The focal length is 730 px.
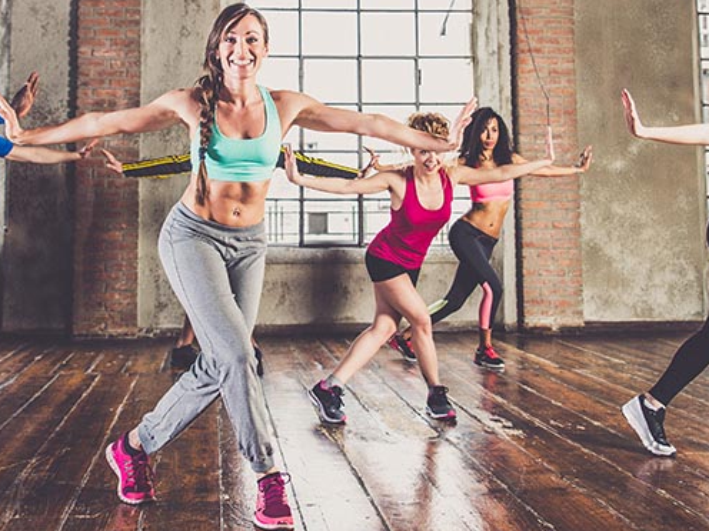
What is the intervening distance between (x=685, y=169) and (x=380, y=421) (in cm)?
477

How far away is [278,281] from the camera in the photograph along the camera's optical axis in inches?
245

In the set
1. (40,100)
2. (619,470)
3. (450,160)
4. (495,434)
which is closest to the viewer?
(619,470)

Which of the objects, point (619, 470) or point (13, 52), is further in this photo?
point (13, 52)

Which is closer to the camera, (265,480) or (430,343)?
(265,480)

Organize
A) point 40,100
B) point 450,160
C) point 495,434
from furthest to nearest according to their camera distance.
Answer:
point 40,100, point 450,160, point 495,434

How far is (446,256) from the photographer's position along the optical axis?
21.2 ft

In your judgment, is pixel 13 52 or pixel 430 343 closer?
pixel 430 343

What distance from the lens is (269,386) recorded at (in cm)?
397

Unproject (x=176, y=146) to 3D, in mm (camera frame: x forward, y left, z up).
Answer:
(6009, 1495, 1001)

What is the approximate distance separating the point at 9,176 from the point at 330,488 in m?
4.85

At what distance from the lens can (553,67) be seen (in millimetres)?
6499

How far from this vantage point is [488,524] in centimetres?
196

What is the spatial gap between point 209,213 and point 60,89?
4.52 meters

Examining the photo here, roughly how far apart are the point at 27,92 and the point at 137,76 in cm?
338

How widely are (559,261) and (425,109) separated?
1.81m

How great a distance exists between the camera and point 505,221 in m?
6.50

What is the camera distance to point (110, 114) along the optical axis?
2.19m

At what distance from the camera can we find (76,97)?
5875 mm

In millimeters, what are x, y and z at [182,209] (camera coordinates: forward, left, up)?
(2146, 516, 169)

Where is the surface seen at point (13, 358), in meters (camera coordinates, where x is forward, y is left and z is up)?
(4.84, 2.32, -0.64)

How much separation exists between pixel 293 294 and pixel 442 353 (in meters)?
1.54

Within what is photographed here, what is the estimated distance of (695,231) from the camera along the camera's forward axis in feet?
21.9
